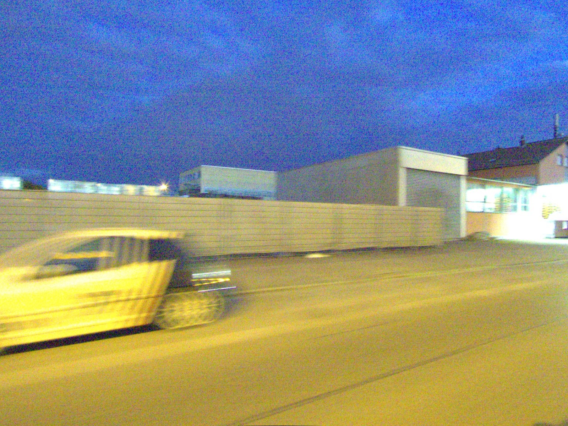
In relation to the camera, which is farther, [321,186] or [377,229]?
[321,186]

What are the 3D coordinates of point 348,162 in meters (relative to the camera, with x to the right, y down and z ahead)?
(4.64, -3.44, 25.00)

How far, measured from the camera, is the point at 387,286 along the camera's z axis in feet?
27.6

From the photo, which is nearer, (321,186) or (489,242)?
(489,242)

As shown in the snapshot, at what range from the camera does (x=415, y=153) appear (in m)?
21.8

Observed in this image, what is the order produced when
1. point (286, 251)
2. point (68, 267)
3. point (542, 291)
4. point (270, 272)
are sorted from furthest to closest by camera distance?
point (286, 251) → point (270, 272) → point (542, 291) → point (68, 267)

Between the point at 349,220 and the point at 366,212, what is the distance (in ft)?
3.48

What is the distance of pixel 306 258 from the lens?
1341cm

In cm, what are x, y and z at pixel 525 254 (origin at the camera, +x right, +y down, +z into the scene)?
(1149, 190, 1665)

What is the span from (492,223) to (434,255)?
15451mm

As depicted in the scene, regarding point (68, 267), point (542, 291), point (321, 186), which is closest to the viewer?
point (68, 267)

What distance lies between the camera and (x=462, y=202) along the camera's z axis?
80.6ft

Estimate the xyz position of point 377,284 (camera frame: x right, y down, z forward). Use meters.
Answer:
(2.31, 1.71, 8.65)

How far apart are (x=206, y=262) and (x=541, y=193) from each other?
3227 centimetres

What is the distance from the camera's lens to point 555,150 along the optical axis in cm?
4147

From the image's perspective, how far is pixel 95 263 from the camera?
4.54 metres

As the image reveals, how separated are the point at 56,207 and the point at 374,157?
60.3 ft

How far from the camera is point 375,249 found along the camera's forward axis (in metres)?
17.4

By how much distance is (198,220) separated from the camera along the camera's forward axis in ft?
38.0

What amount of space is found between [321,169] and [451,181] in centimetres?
930

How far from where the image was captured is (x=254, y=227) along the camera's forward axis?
498 inches

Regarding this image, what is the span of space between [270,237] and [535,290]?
26.4ft

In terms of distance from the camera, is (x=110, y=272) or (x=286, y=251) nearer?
(x=110, y=272)
